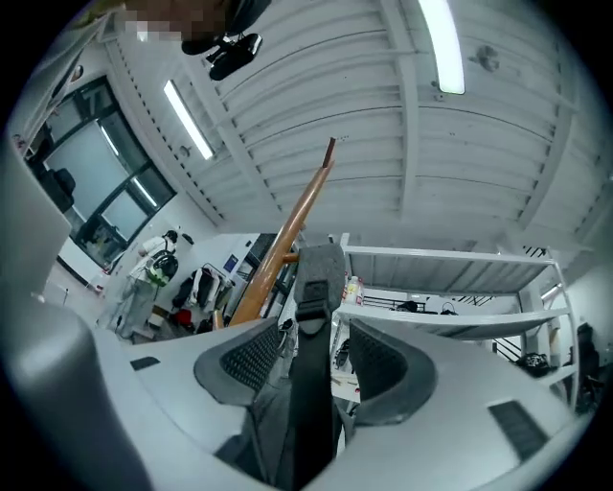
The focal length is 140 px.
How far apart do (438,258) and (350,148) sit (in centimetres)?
134.8

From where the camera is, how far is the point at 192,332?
241.9cm

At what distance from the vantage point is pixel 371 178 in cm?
154.5

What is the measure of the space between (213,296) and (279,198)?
2.596m

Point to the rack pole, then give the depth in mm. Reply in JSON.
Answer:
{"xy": [288, 235], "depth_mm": 258}

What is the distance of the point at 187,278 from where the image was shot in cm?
258.2

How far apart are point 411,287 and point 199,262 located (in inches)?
153.01

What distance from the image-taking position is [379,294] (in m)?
5.113

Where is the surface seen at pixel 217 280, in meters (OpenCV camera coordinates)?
(-2.115, 0.765, 2.982)

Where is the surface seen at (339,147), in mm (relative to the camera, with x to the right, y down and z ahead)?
(330, -1096, 1379)

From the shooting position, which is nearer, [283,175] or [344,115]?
[344,115]

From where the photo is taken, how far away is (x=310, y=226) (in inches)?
88.71

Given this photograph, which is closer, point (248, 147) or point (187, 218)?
point (248, 147)

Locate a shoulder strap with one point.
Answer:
(312, 315)

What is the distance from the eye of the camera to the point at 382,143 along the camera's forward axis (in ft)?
3.908

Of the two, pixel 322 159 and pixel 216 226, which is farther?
pixel 216 226

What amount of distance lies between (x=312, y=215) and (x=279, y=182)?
0.709 meters

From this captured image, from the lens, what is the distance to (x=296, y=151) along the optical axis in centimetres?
157.0

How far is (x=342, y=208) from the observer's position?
2.018m
